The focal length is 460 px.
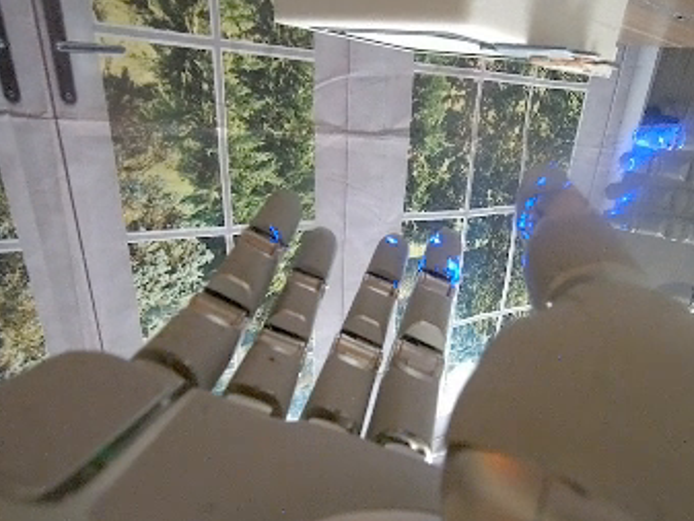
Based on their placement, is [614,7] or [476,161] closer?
[614,7]

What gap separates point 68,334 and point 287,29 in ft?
1.37

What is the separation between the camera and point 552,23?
199 millimetres

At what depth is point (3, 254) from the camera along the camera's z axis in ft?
1.73

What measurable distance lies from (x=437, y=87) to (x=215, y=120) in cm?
31.8

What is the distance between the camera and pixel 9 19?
18.64 inches

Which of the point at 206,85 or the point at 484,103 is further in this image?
the point at 484,103

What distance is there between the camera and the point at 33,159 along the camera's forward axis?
20.08 inches

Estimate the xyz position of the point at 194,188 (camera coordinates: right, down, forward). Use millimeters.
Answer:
(-178, -76, 584)

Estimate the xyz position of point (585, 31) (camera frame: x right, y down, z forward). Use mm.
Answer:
(111, -97, 214)

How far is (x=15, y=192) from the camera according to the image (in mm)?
514

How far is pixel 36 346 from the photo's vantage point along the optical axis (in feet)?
1.85

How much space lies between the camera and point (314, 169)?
63.9 centimetres

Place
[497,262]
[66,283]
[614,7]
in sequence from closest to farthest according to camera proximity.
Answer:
[614,7], [66,283], [497,262]

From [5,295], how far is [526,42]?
57.1 centimetres

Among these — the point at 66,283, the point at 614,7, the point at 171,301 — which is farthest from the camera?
the point at 171,301

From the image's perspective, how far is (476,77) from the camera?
2.343 feet

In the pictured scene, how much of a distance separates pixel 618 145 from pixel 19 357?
3.179 feet

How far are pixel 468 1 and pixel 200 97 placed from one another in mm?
443

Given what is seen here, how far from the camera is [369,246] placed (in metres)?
0.71

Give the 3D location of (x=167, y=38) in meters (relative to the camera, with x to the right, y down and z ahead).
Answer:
(-0.183, -0.211, 0.530)

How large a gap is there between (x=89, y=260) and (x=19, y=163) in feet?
0.35
